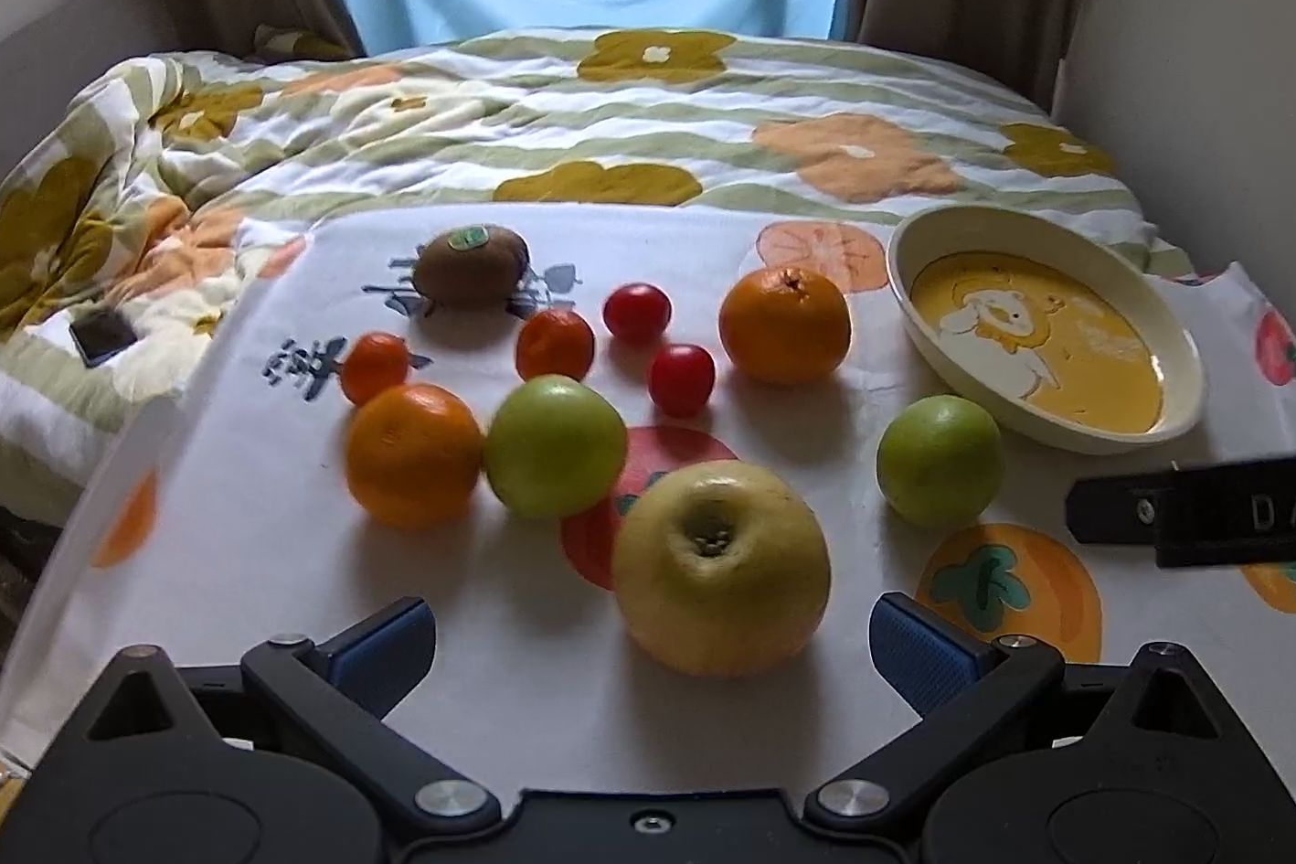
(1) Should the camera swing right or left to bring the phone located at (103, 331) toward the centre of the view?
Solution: left
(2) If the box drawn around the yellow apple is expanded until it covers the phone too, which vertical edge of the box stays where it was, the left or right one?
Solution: right
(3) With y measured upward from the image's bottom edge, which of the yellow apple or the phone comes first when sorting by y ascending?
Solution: the yellow apple
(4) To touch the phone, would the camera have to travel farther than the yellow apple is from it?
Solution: yes
